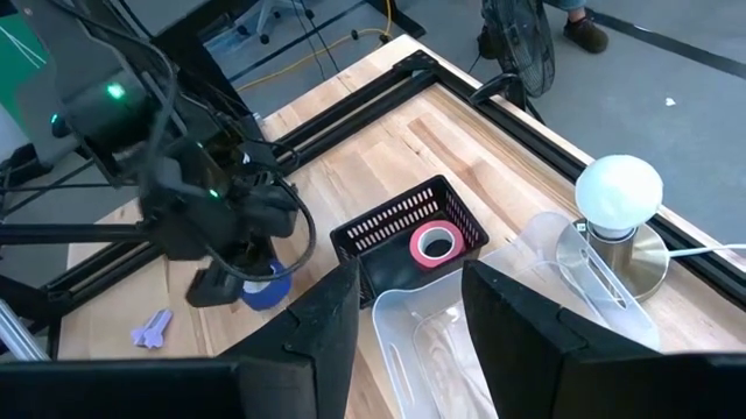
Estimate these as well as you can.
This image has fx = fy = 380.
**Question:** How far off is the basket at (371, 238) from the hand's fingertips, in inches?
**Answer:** 14.5 in away.

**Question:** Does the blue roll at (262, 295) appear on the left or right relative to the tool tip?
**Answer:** For the blue roll at (262, 295), it's left.

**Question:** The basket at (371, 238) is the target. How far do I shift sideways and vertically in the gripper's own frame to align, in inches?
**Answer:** The alignment correction needed for the basket at (371, 238) in the gripper's frame is 0.9 in to the left and 5.8 in down.

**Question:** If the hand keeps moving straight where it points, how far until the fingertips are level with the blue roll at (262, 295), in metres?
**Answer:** Estimated 0.295 m.

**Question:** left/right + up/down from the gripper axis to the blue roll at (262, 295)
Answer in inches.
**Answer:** It's 6.1 in to the left and 8.0 in down.

